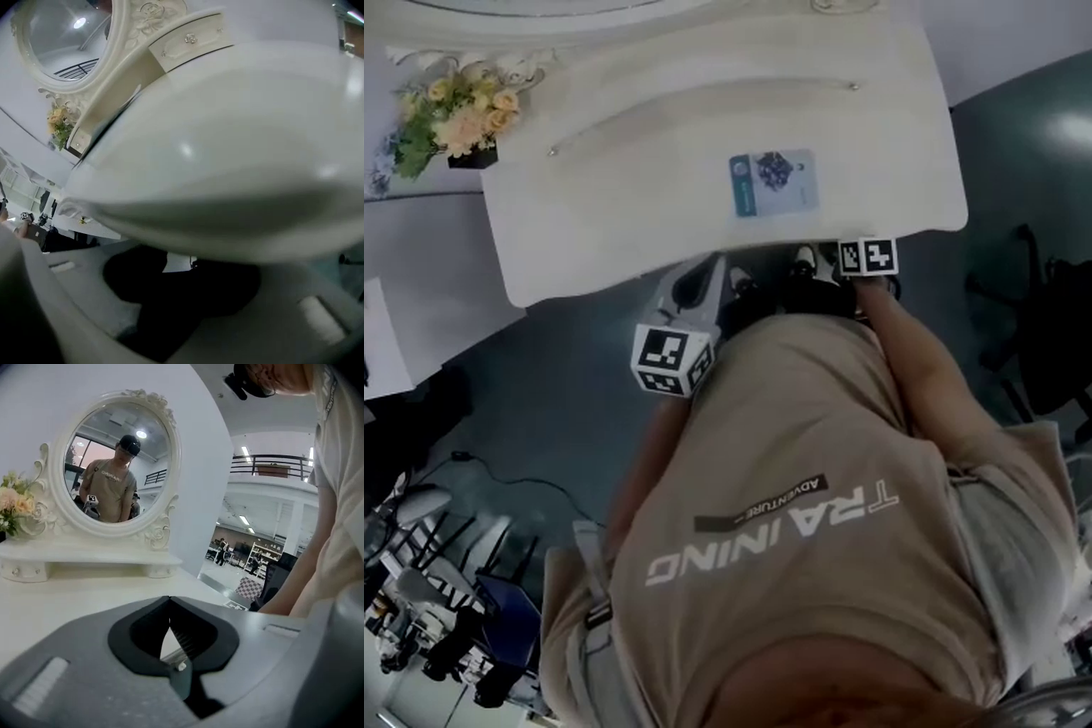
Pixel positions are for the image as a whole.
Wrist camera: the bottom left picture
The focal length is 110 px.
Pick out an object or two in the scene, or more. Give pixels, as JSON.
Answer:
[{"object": "mirror", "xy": [120, 463]}]

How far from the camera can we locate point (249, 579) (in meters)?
2.644

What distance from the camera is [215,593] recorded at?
1.780 feet

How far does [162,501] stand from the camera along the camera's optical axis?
0.518 meters

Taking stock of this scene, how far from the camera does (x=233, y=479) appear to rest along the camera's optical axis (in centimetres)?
274.9

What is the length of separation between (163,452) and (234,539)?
20.237ft

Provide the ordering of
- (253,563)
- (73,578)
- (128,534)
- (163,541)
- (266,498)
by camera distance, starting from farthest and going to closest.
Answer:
(253,563), (266,498), (163,541), (128,534), (73,578)

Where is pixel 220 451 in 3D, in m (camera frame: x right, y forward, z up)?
(0.364, 0.763, 0.840)

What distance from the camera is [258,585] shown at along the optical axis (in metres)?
2.468

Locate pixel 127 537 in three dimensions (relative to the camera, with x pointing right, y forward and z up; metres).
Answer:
(-0.247, 0.451, 0.037)

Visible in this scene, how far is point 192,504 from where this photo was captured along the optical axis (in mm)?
709

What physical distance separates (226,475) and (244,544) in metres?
5.573

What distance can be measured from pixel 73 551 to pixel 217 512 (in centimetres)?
112.3

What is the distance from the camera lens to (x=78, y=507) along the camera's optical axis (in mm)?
280

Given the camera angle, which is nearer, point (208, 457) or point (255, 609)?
point (208, 457)

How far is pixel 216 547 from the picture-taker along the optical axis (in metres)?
5.818

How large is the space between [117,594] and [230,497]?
4.185 m
